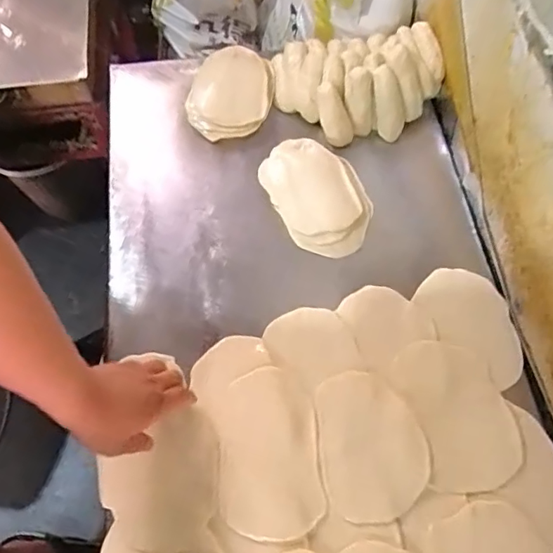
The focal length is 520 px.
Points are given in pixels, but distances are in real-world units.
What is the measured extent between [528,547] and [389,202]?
1.757 feet

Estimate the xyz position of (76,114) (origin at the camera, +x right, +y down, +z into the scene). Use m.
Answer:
(-0.399, -0.325, 1.031)

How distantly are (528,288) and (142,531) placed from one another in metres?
0.614

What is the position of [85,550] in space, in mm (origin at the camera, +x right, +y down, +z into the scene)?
(-400, 572, 1140)

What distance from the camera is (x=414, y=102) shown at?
90.9cm

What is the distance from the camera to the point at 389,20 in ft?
3.198

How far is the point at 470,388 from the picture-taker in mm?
729

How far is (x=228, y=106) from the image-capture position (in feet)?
2.923

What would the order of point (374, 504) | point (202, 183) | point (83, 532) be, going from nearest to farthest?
point (374, 504)
point (202, 183)
point (83, 532)

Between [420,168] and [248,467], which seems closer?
[248,467]

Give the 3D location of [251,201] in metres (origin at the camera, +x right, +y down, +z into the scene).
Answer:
(-0.042, -0.128, 0.865)

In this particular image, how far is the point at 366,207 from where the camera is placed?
33.61 inches

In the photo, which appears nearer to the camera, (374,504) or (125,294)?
(374,504)

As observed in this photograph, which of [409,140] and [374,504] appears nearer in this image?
[374,504]

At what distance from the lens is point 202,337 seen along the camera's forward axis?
0.767 metres

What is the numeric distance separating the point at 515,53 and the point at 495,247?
291mm

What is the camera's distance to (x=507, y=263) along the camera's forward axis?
2.571ft

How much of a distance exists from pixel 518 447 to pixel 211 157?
663 mm

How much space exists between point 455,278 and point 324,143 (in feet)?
1.078

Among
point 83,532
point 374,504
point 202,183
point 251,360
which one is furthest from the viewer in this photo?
point 83,532

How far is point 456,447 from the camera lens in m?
0.714

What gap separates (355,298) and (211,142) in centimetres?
37.8

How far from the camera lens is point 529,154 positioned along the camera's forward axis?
2.203 ft
